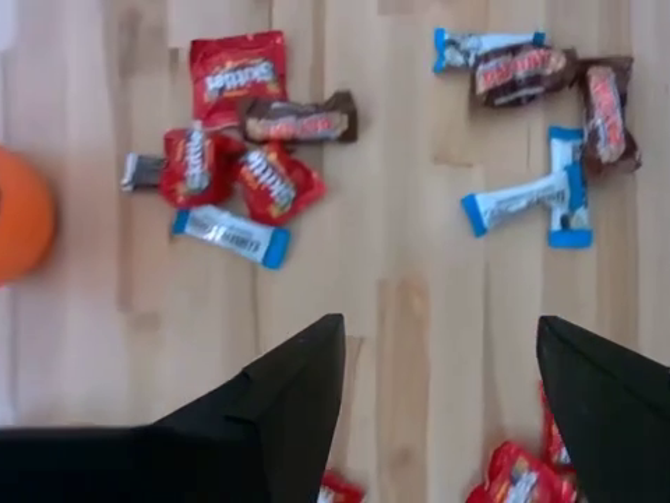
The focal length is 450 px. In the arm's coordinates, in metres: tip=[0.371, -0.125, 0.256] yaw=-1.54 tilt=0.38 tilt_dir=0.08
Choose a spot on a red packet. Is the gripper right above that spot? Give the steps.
Red packet: pixel (237, 63)
Spot straight below the gripper: (423, 290)
Gap right in the image ~ -0.148 m
Gap up in the image ~ 0.184 m
Image right, in the arm's axes = (cos(yaw), sin(yaw)) = (cos(-1.54), sin(-1.54)) = (0.031, -1.000)
Image up, in the arm's axes = (-sin(yaw), cos(yaw)) = (1.000, 0.031)
Move = gap right * image right + gap up * image up = -0.148 * (0.031, -1.000) + 0.184 * (1.000, 0.031) = (0.179, 0.154) m
New position = tip + move = (0.371, -0.125) + (0.179, 0.154) = (0.550, 0.029) m
Distance to move = sqrt(0.179**2 + 0.154**2) = 0.236 m
Lined up (within 0.02 m)? 0.236 >= 0.02, so no
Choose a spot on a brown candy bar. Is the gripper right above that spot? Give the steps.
Brown candy bar: pixel (278, 120)
Spot straight below the gripper: (423, 290)
Gap right in the image ~ -0.112 m
Gap up in the image ~ 0.134 m
Image right, in the arm's axes = (cos(yaw), sin(yaw)) = (cos(-1.54), sin(-1.54)) = (0.031, -1.000)
Image up, in the arm's axes = (-sin(yaw), cos(yaw)) = (1.000, 0.031)
Move = gap right * image right + gap up * image up = -0.112 * (0.031, -1.000) + 0.134 * (1.000, 0.031) = (0.131, 0.116) m
New position = tip + move = (0.371, -0.125) + (0.131, 0.116) = (0.502, -0.009) m
Distance to move = sqrt(0.131**2 + 0.116**2) = 0.175 m
Lined up (within 0.02 m)? 0.175 >= 0.02, so no
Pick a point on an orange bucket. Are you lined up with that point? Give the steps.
Orange bucket: pixel (2, 201)
Spot straight below the gripper: (423, 290)
Gap right in the image ~ -0.287 m
Gap up in the image ~ 0.065 m
Image right, in the arm's axes = (cos(yaw), sin(yaw)) = (cos(-1.54), sin(-1.54)) = (0.031, -1.000)
Image up, in the arm's axes = (-sin(yaw), cos(yaw)) = (1.000, 0.031)
Move = gap right * image right + gap up * image up = -0.287 * (0.031, -1.000) + 0.065 * (1.000, 0.031) = (0.056, 0.289) m
New position = tip + move = (0.371, -0.125) + (0.056, 0.289) = (0.427, 0.164) m
Distance to move = sqrt(0.056**2 + 0.289**2) = 0.294 m
Lined up (within 0.02 m)? 0.294 >= 0.02, so no
